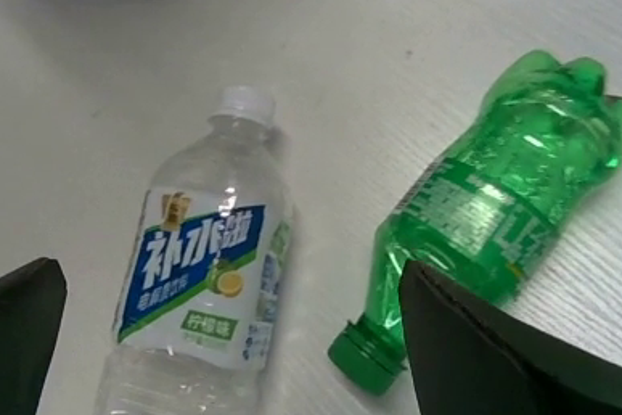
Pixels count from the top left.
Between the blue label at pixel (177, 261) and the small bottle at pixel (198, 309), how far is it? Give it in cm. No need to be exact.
2 centimetres or so.

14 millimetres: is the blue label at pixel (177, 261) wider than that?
yes

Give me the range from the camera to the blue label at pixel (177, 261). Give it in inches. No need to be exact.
11 inches.

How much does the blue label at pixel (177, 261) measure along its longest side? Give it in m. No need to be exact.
About 0.07 metres, I think.

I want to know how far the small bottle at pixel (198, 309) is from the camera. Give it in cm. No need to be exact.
It's 26 centimetres away.

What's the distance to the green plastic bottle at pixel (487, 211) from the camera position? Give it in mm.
It's about 243 millimetres away.

